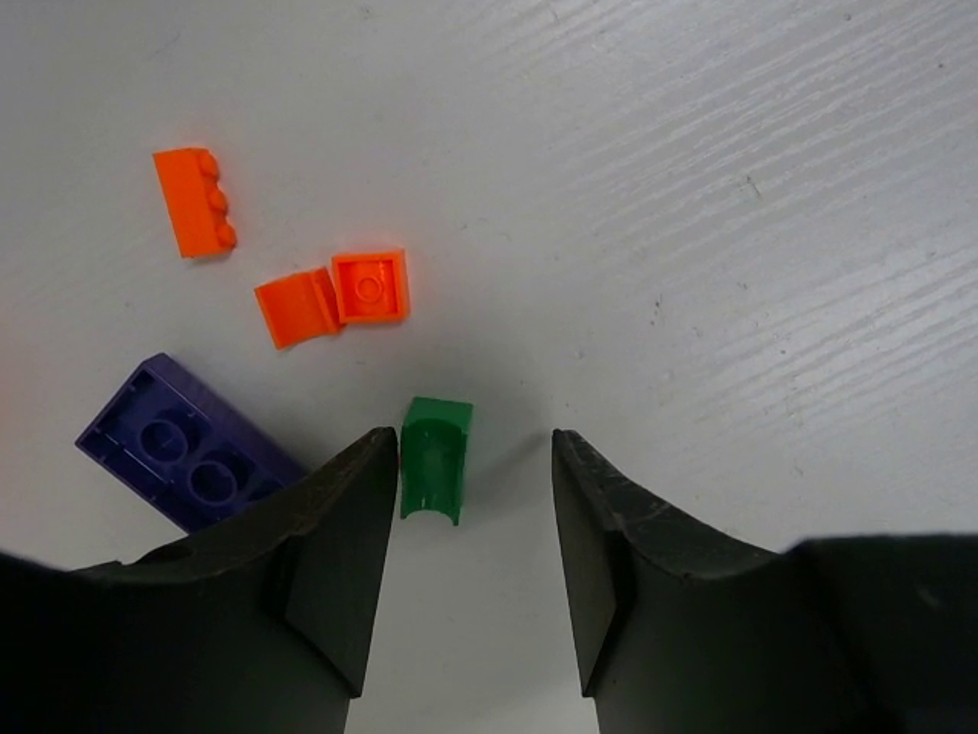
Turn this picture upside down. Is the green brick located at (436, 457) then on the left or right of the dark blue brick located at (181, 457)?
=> left
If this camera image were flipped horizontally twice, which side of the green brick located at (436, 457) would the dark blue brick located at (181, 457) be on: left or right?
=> left
